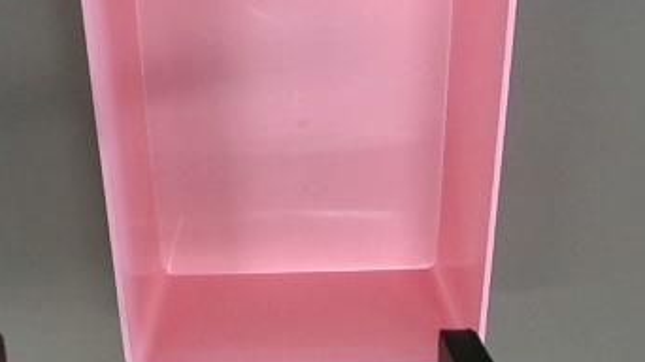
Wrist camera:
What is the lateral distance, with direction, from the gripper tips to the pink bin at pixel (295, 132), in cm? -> right by 3.1cm
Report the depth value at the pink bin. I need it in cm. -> 53.9cm
